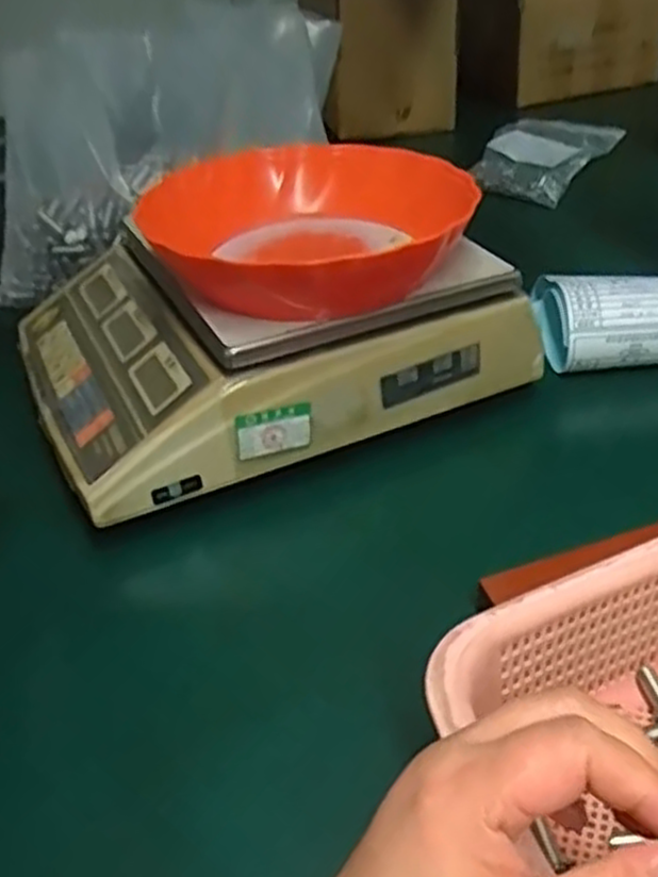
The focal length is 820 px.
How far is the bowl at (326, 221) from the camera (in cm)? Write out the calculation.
Edges: (131, 214), (474, 214)
Real size: about 22.7 cm
Size in the image = 474 - 131 = 343 px
Depth = focal length * real size / size in the image = 820 * 22.7 / 343 = 54.3 cm
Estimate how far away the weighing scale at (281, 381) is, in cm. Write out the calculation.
Edges: (43, 431), (519, 274)
Real size: about 37.7 cm
Size in the image = sqrt((519 - 43)^2 + (431 - 274)^2) = 501 px
Depth = focal length * real size / size in the image = 820 * 37.7 / 501 = 61.7 cm
